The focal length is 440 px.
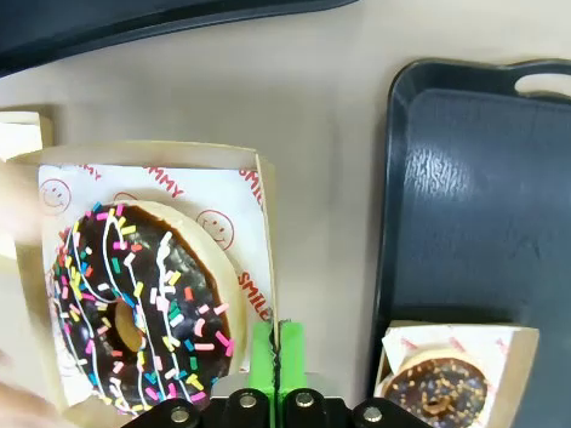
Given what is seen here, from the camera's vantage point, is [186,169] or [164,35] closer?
[186,169]

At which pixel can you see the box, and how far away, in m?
[148, 152], 0.157 m

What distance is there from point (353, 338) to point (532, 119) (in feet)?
0.772

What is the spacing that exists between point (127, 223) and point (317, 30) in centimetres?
22.9

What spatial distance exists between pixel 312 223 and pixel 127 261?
8.29 inches

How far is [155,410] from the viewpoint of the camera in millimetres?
95

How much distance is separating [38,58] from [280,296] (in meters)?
0.291

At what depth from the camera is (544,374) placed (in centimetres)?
35.3

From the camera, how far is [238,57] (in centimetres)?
31.9

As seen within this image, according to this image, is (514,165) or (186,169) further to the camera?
(514,165)

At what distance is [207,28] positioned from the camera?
31.5cm

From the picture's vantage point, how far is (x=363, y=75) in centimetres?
31.4

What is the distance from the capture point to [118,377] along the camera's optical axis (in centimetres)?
15.8

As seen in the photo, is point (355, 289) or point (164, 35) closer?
point (164, 35)

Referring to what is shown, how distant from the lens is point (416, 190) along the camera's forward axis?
32.5cm

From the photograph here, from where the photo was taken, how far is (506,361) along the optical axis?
0.340 metres

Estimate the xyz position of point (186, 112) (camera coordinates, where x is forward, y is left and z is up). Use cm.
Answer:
(33.2, 7.7, 8.0)

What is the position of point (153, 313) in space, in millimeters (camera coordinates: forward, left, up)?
(149, 47, -35)
